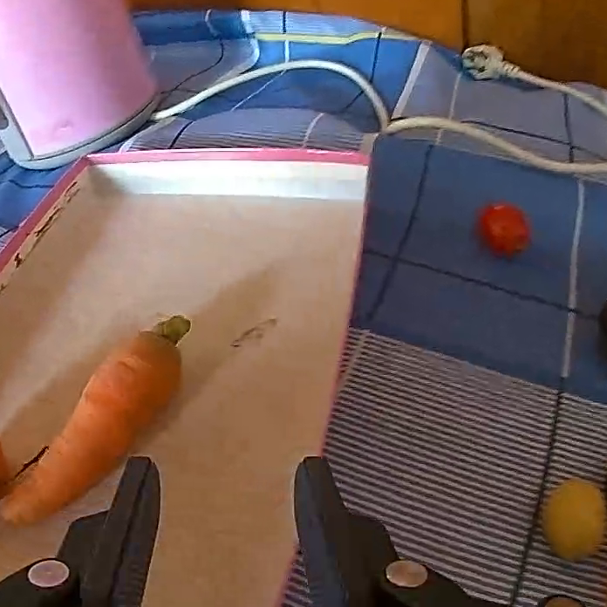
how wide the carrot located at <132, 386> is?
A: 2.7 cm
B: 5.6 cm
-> A
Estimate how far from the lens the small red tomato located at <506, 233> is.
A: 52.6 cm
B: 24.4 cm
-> B
